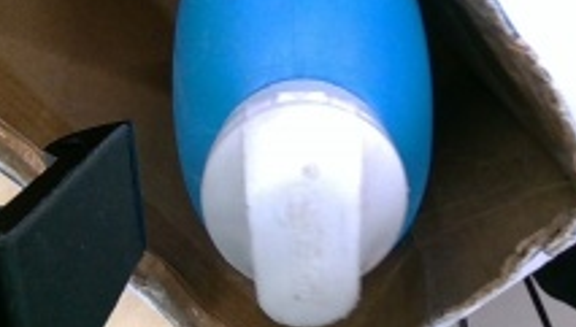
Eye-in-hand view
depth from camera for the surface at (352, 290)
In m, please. Looks like 0.087 metres.
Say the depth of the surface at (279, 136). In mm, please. Estimated at 86 millimetres.
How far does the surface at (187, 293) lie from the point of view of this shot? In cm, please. Approximately 14.4 centimetres.
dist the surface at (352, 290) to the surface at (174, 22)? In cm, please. Somewhere around 21.3 centimetres.
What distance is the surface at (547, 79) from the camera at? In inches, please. Maybe 4.5 inches.
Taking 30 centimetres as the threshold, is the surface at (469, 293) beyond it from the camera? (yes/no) no
